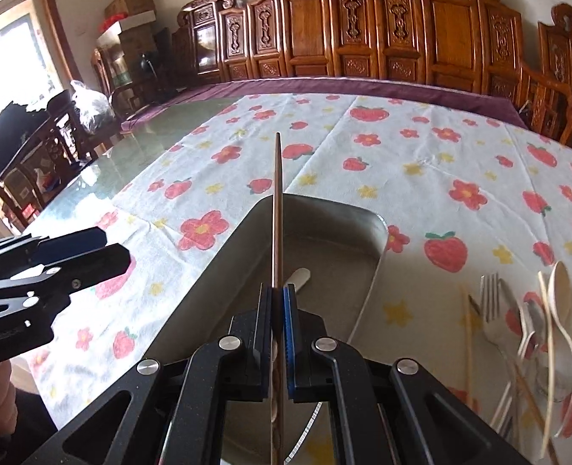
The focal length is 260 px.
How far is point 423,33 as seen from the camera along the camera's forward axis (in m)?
0.765

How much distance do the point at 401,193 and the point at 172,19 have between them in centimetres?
201.1

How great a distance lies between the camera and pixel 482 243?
8.83 inches

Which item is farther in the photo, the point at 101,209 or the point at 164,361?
the point at 101,209

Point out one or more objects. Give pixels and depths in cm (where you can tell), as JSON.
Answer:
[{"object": "long brown chopstick", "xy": [277, 213], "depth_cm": 14.5}, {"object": "metal tray", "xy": [372, 277]}, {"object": "fork", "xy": [491, 303], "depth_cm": 17.7}]

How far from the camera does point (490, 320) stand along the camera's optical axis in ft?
0.557

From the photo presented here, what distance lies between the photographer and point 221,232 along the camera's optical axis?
12.02 inches

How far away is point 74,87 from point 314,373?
7.154ft

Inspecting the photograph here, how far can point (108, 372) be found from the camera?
0.193 meters

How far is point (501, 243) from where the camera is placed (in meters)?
0.217

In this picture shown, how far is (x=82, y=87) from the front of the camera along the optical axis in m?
1.234

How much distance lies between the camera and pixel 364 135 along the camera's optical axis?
405mm

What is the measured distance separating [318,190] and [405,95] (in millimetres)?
782

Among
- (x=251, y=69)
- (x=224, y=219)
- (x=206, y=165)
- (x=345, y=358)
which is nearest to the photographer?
(x=345, y=358)

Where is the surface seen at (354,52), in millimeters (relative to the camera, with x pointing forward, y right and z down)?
(979, 324, -834)

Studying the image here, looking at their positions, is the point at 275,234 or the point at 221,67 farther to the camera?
the point at 221,67

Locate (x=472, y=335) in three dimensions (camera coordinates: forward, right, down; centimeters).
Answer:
(16.7, 15.8, 8.7)

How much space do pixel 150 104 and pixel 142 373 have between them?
1.796 meters
